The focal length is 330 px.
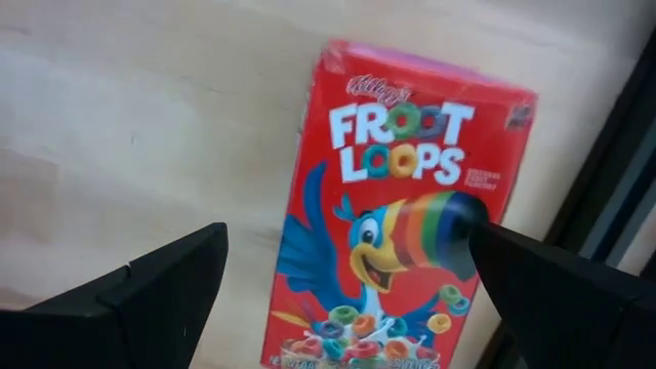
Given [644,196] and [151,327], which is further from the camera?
[644,196]

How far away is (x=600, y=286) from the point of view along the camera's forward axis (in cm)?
6.4

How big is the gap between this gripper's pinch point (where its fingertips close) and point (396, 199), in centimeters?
1.8

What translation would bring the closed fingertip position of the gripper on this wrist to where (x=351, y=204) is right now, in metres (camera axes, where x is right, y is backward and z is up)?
(-0.002, -0.004, 0.011)

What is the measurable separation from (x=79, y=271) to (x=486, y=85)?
0.662 ft

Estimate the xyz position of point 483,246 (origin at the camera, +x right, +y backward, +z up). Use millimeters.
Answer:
(48, -102, -20)

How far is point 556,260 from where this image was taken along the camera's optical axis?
7.6cm

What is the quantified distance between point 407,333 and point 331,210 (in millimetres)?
56

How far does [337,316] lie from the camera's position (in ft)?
0.403

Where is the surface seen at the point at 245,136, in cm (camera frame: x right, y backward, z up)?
(-3.6, -14.8, 2.0)

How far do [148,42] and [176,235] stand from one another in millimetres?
87

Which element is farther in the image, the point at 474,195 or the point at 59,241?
the point at 59,241

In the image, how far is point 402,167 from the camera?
110 mm

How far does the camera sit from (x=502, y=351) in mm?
170

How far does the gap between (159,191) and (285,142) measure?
0.064 meters

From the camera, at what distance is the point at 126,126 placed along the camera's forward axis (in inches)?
5.80

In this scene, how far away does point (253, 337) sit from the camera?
17.7 centimetres

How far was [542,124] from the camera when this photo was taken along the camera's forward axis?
0.473 feet

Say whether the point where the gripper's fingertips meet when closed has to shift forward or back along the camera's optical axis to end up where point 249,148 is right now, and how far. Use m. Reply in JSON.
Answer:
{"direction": "forward", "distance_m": 0.040}

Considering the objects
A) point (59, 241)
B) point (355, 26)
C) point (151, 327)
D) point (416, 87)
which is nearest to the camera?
point (151, 327)

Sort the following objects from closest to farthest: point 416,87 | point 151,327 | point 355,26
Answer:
point 151,327 < point 416,87 < point 355,26

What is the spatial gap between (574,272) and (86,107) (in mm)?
183

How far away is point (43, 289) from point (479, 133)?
0.218 m

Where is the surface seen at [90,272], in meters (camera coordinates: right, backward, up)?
(-0.120, -0.168, -0.046)

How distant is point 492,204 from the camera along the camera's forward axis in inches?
4.42

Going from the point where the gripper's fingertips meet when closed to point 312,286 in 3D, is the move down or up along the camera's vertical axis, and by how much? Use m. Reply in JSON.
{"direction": "down", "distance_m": 0.019}

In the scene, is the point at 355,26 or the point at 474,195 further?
the point at 355,26
